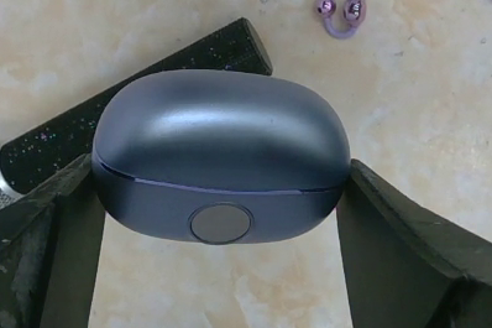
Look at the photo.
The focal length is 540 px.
Let me know the length of the case.
[a] 19 cm [b] 10 cm [c] 6 cm
[c]
The case — depth?
[a] 6 cm [b] 12 cm [c] 8 cm [d] 4 cm
[b]
Is the case more than 2 cm wide, edge to edge?
[a] Yes [b] No
[a]
